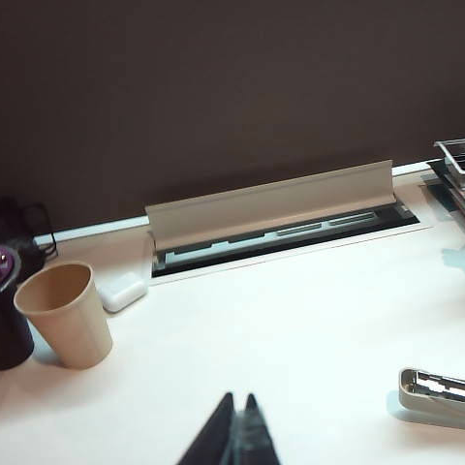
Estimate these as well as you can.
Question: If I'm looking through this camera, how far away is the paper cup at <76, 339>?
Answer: 43.4 cm

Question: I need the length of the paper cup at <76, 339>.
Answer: 10.9 cm

